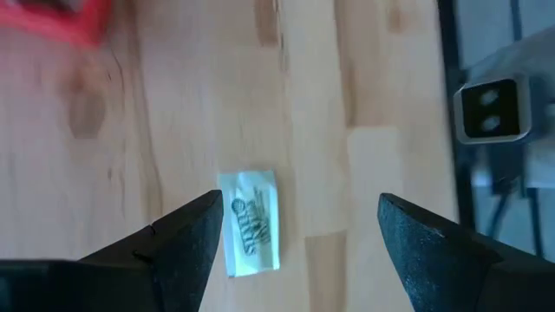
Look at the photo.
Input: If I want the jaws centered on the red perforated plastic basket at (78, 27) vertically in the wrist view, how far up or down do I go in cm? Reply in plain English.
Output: That's 7.0 centimeters up, gripper frame.
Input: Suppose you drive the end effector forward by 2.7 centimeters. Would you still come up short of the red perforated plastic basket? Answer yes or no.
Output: yes
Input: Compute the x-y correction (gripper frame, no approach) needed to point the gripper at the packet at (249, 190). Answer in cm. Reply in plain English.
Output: Shift 2.9 centimeters left and 2.3 centimeters down.
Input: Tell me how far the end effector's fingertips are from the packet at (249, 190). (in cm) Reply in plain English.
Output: Around 7.3 centimeters to the packet.
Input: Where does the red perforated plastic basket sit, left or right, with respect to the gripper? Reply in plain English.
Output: Left, judging by the image.
